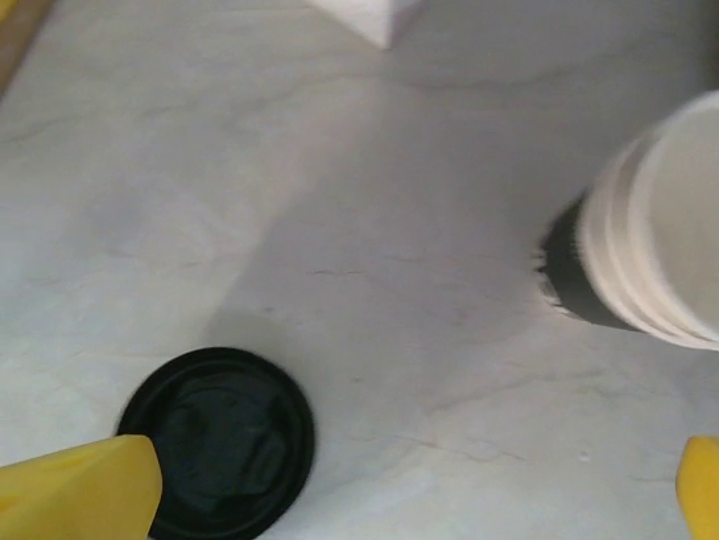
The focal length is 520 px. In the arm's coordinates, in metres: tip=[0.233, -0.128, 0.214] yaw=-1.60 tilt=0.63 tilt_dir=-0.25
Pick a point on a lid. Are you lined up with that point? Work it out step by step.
Lid: pixel (227, 420)
Going straight down, the gripper lands at: (361, 391)
Gap right in the picture ≈ -0.068 m
Gap up in the picture ≈ -0.012 m
Picture right, in the arm's axes = (cos(yaw), sin(yaw)) = (cos(-1.60), sin(-1.60)) = (-0.029, -1.000)
Picture up, in the arm's axes = (-sin(yaw), cos(yaw)) = (1.000, -0.029)
Move = gap right × picture right + gap up × picture up = -0.068 × (-0.029, -1.000) + (-0.012) × (1.000, -0.029) = (-0.010, 0.068) m
Goal = tip + move = (0.233, -0.128) + (-0.010, 0.068) = (0.223, -0.060) m
Distance to move = √((-0.010)² + 0.068²) = 0.069 m
Lined up (within 0.02 m)? 0.069 ≥ 0.02, so no
